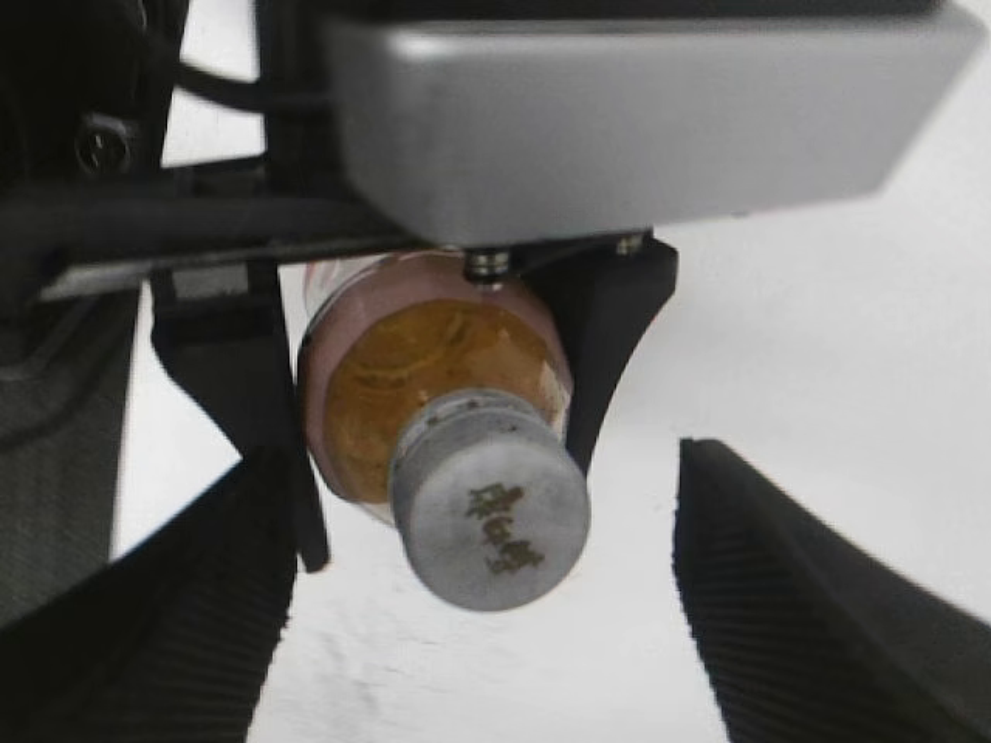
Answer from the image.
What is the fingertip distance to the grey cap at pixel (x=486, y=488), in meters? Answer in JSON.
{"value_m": 0.010}

